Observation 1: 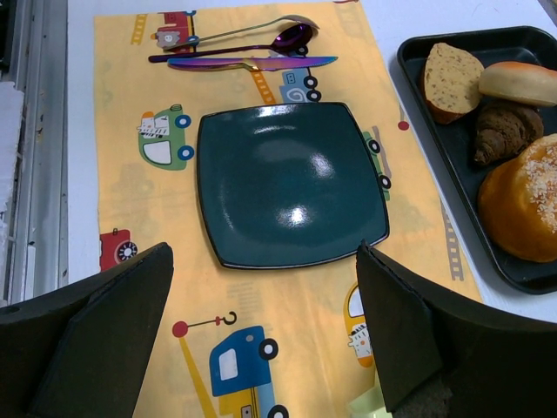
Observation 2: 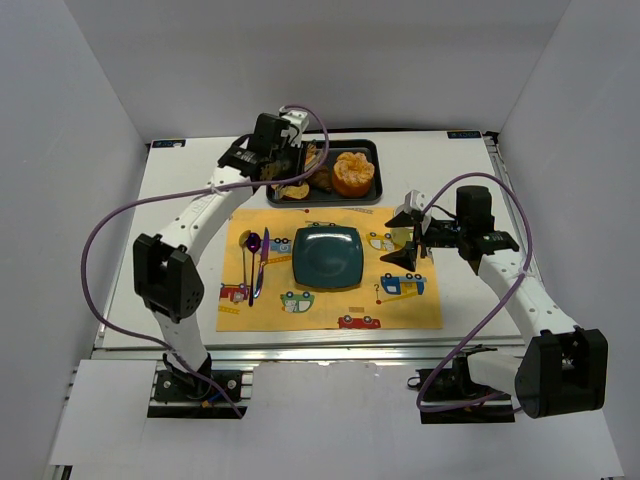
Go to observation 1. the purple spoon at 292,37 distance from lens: 43.7cm
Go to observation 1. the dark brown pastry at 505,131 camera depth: 38.1cm
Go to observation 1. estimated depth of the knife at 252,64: 43.2cm
